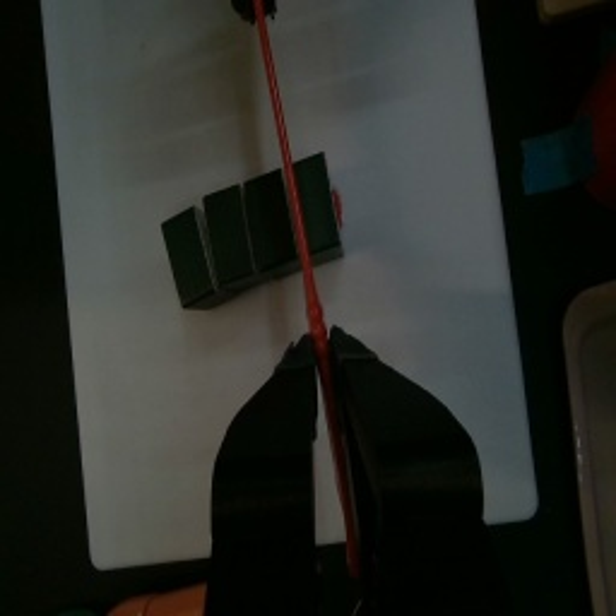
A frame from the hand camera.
Question: What depth would a depth sensor at the camera report for the spot at x=73, y=162? (in metres) Round it. Tell me briefly.
Answer: Approximately 0.25 meters.

Question: the depth at the blocks at x=251, y=237? (in metres) Round it. Answer in a sentence.
Answer: It's about 0.19 meters away.

Question: How much distance lies between the spot at x=508, y=234 and the blocks at x=251, y=237, point to point? (in metres) Round it. Tell me briefly.
Answer: Straight line: 0.14 meters.

Question: Between the spot at x=470, y=25 and the spot at x=116, y=150, how far is it? (in metres) Round it. Tell me briefly.
Answer: Best guess: 0.23 meters.

Question: How far off is the spot at x=342, y=299 from the spot at x=73, y=162? (in metres) Round it. Tell me briefly.
Answer: approx 0.19 meters

Question: Which would the camera see as farther away: the spot at x=116, y=150 or the spot at x=508, y=234? Tell me briefly.
Answer: Looks like the spot at x=116, y=150.

